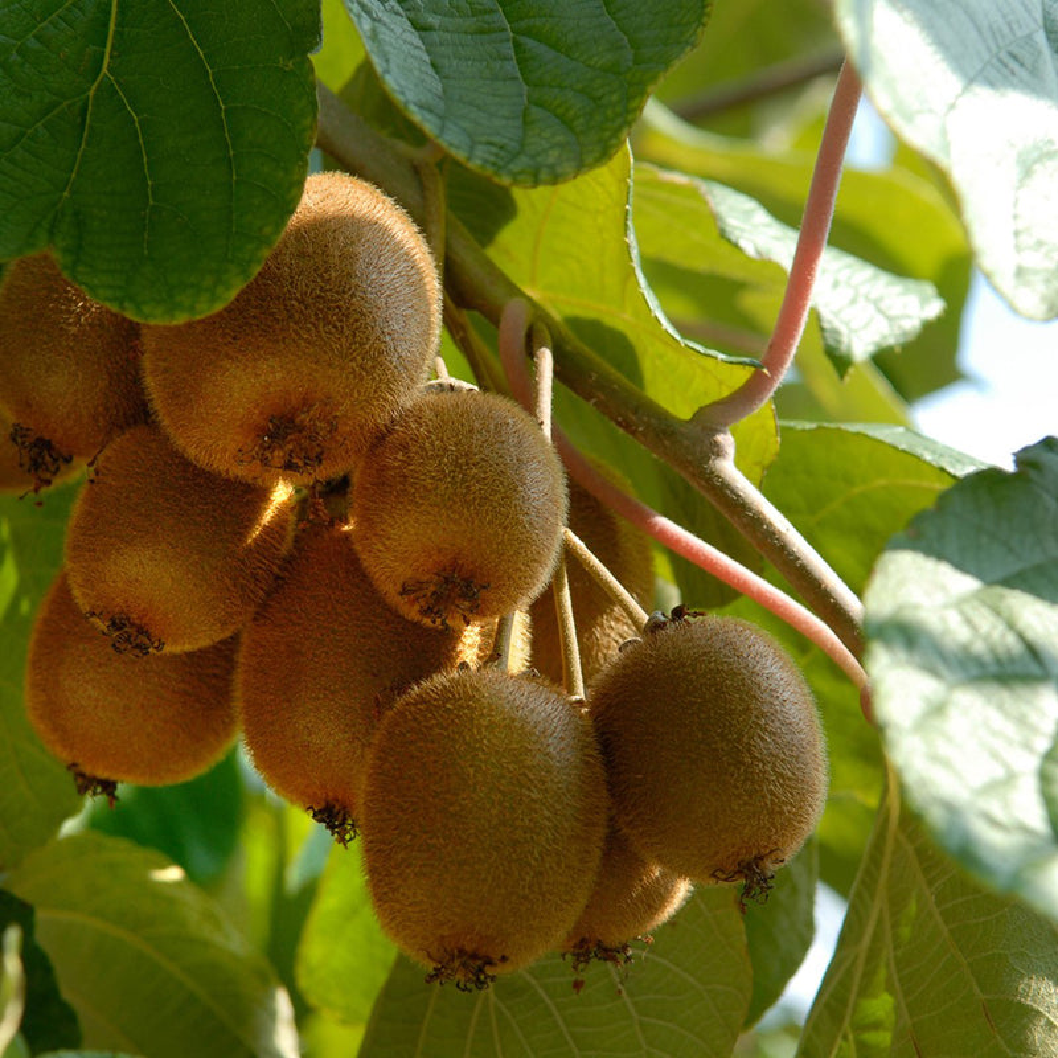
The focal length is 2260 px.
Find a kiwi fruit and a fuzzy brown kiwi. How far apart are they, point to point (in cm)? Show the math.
Kiwi fruit: pixel (329, 675), depth ≈ 45.7 cm
Fuzzy brown kiwi: pixel (482, 823), depth ≈ 42.3 cm
Offset in the image plane ≈ 4.1 cm
Depth offset = 45.7 - 42.3 = 3.4 cm
Total distance = √(offset in the image plane² + depth offset²) = √(4.1² + 3.4²) = 5.3 cm
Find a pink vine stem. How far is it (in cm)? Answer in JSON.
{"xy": [661, 524], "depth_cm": 50.2}
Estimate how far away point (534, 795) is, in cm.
42.8
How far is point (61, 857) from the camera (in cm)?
63.6
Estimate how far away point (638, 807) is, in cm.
44.4
